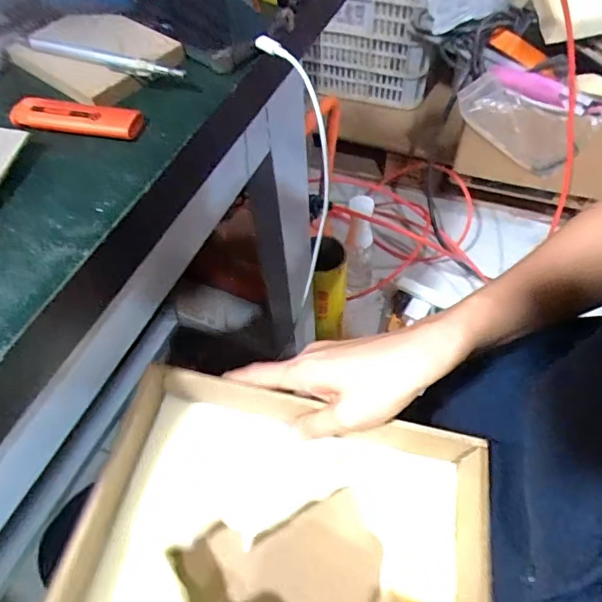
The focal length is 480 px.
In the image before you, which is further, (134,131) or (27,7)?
(27,7)

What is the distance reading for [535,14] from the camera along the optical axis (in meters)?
0.880

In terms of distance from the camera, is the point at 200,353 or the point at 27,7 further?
the point at 200,353

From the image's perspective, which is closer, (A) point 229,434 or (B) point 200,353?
(A) point 229,434

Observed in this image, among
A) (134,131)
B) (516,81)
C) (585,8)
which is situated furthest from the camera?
(516,81)

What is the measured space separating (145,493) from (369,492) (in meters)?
0.171

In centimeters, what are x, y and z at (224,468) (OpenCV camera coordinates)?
(-6.0, 13.1, 37.7)

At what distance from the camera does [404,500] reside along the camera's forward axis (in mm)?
374

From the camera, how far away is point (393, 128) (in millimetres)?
1236

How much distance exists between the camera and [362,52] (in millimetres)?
1192

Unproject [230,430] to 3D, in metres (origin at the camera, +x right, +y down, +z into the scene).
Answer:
(-0.056, 0.103, 0.383)

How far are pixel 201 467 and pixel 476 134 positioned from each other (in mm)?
843

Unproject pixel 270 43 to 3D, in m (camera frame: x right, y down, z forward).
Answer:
(-0.021, -0.179, 0.335)

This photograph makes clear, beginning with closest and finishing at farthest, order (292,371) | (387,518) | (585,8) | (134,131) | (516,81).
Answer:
(134,131) → (292,371) → (387,518) → (585,8) → (516,81)

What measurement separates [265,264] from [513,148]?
21.08 inches

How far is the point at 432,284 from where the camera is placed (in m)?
1.147

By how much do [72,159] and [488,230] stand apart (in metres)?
1.058

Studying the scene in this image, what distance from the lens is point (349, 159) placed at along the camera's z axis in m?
1.255

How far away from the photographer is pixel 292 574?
1.196 ft

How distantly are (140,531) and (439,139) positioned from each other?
98.8cm

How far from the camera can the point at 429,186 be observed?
1243 millimetres

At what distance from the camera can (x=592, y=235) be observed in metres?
0.345

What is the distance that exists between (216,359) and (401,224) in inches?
22.91
